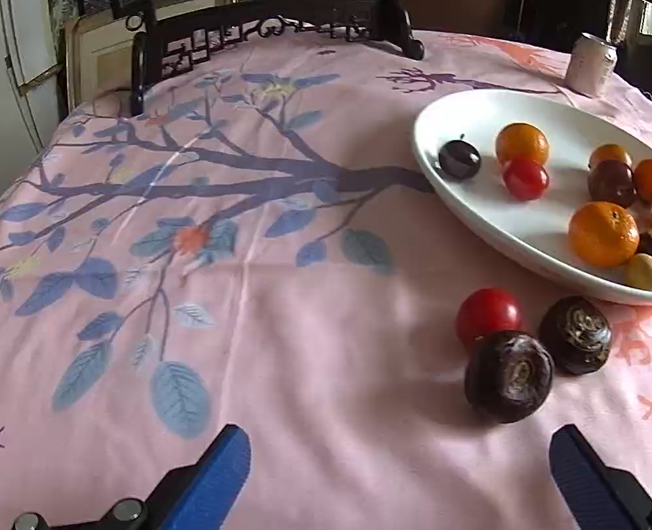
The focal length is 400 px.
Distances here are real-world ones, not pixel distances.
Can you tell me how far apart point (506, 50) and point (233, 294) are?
25.41 inches

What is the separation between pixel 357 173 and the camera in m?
0.28

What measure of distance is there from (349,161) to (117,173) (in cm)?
20.6

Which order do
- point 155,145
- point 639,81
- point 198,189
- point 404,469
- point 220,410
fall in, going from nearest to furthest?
point 404,469 → point 220,410 → point 198,189 → point 155,145 → point 639,81

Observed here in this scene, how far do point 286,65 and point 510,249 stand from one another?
1.288 ft

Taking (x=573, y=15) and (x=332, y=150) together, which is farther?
(x=573, y=15)

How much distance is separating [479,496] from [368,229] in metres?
0.16

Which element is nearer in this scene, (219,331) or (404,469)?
(404,469)

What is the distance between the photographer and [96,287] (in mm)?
223

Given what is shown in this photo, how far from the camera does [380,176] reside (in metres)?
0.28

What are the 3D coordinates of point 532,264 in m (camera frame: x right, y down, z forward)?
(0.105, -0.003, 0.187)

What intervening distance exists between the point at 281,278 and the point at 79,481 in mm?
148

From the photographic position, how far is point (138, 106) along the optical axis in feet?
1.36

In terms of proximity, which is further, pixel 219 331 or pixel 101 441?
pixel 219 331

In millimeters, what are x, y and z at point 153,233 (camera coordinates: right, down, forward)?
(-117, -24, 254)

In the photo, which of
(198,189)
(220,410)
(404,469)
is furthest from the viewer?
(198,189)

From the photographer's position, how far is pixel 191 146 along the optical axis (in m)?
0.34

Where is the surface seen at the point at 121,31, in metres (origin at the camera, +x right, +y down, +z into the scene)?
(-0.711, -0.782, 1.051)

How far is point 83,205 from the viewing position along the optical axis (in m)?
0.29

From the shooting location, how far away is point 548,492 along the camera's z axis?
0.417 feet

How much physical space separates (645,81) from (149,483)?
236.9 centimetres

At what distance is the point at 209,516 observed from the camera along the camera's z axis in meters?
0.09

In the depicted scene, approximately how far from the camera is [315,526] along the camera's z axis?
0.423 ft
